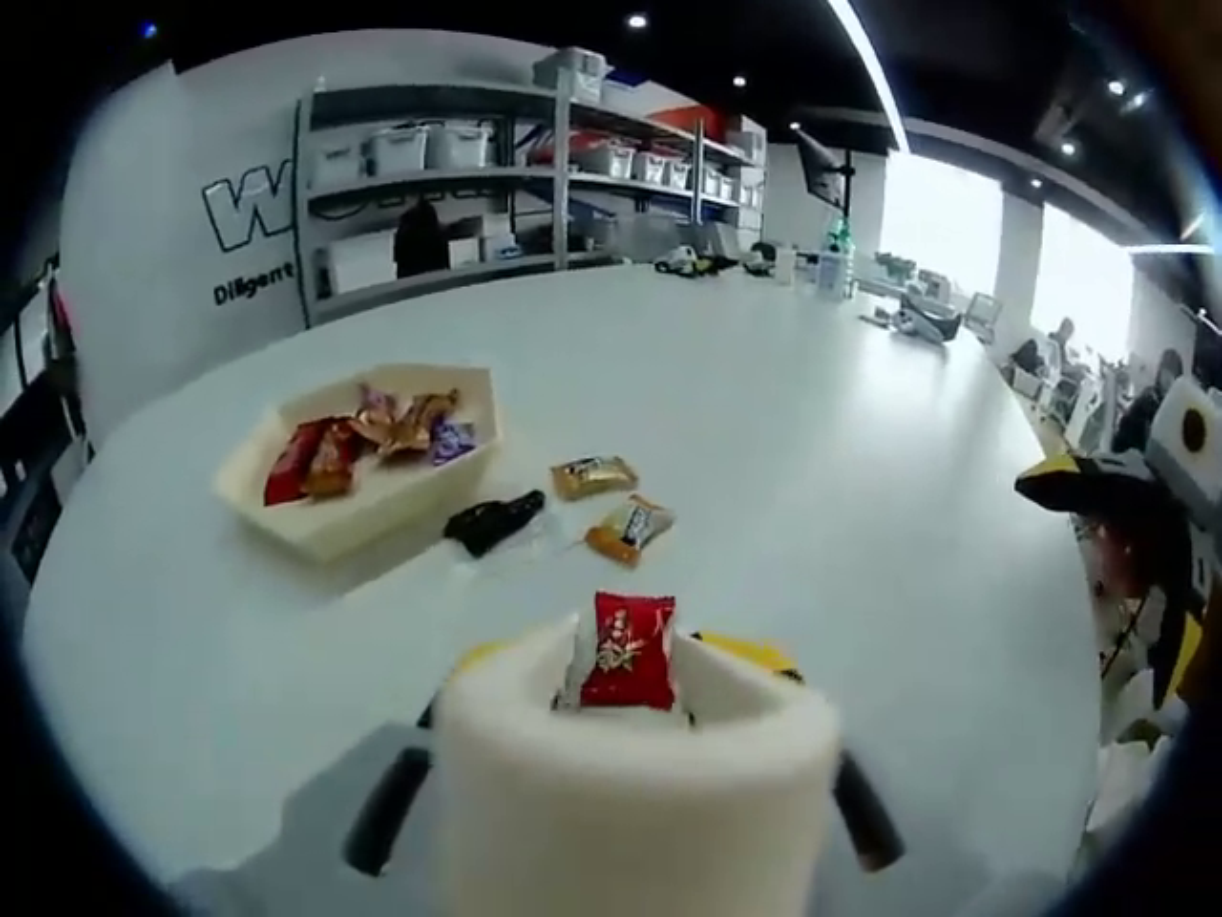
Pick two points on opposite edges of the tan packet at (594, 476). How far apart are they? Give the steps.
Actual span ≈ 4.5 cm
Edge pixels: (552, 484), (633, 469)
Apparent span = √((633 − 552)² + (484 − 469)²) = 82 px
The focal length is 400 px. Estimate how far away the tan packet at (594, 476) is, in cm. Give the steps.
Distance from the camera = focal length × actual span ÷ apparent span = 400 × 4.5 ÷ 82 = 22.0 cm
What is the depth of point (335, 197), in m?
1.246
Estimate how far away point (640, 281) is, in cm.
90.4
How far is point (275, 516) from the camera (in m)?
0.170
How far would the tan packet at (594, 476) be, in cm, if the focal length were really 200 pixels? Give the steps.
Distance from the camera = focal length × actual span ÷ apparent span = 200 × 4.5 ÷ 82 = 11.0 cm
